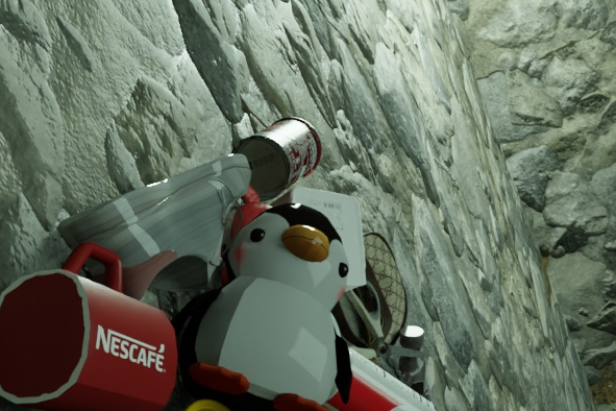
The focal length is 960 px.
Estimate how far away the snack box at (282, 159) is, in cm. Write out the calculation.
Edges: (250, 182), (321, 144)
Actual span across the line of sight ≈ 8.9 cm
Span in pixels = √((321 − 250)² + (182 − 144)²) = 81 px
Distance from the camera = focal length × actual span ÷ span in pixels = 960 × 8.9 ÷ 81 = 105.5 cm
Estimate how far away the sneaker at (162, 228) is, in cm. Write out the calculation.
Edges: (63, 240), (250, 169)
Actual span across the line of sight ≈ 16.2 cm
Span in pixels = √((250 − 63)² + (240 − 169)²) = 200 px
Distance from the camera = focal length × actual span ÷ span in pixels = 960 × 16.2 ÷ 200 = 77.8 cm
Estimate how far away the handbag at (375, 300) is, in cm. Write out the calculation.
Edges: (387, 242), (347, 340)
Actual span across the line of sight ≈ 13.7 cm
Span in pixels = √((387 − 347)² + (340 − 242)²) = 106 px
Distance from the camera = focal length × actual span ÷ span in pixels = 960 × 13.7 ÷ 106 = 124.1 cm
